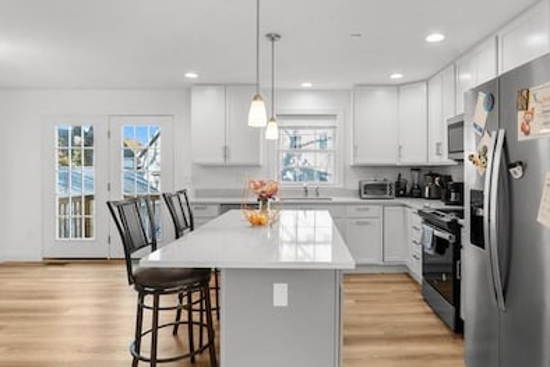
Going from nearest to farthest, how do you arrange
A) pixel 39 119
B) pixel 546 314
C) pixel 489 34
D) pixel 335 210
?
pixel 546 314 → pixel 489 34 → pixel 335 210 → pixel 39 119

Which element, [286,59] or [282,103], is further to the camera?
[282,103]

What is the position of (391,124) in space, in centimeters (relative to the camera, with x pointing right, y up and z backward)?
(143, 72, -522)

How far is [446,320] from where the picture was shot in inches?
132

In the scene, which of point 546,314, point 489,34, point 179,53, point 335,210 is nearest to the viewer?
point 546,314

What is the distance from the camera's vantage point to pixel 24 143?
5954 millimetres

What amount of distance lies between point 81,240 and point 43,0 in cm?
380

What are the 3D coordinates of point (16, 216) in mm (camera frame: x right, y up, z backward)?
(-3358, -424, -5984)

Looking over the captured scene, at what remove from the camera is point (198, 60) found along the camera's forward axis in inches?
169

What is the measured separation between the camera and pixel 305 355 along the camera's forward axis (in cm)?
219

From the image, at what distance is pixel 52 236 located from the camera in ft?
19.6

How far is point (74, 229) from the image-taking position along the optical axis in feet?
19.6

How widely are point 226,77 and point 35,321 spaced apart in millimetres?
2995

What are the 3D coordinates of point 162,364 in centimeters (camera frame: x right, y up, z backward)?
(-71, -115, -289)

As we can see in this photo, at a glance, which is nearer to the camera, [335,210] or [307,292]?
[307,292]

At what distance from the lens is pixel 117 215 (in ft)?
8.23

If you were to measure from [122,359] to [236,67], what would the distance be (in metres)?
2.89

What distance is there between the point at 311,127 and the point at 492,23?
2.87m

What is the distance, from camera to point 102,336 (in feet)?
10.9

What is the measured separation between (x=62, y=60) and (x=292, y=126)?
265 cm

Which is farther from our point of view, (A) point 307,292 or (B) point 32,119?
(B) point 32,119

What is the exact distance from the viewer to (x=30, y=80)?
210 inches

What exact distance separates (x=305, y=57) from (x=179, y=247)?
2454 mm
